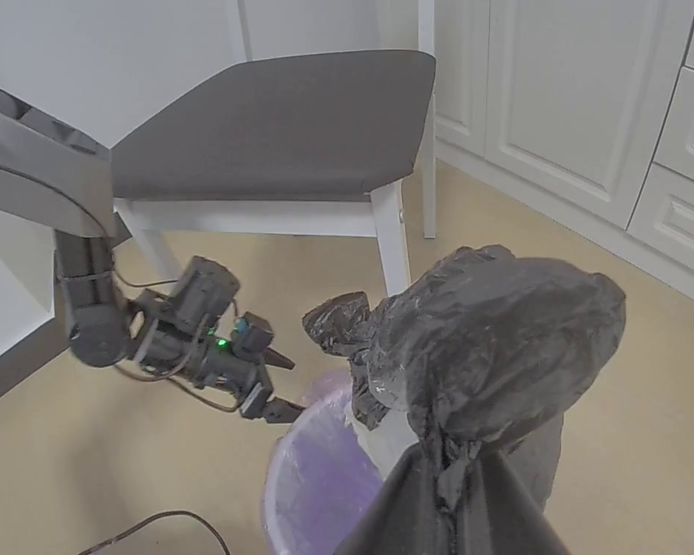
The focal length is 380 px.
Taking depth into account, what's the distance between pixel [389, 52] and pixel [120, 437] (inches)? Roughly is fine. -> 33 in
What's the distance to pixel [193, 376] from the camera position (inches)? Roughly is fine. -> 15 in
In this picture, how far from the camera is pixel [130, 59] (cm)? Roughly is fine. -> 86 cm
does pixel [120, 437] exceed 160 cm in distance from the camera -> no
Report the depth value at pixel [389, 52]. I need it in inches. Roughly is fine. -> 21 in
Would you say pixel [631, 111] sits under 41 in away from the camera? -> yes
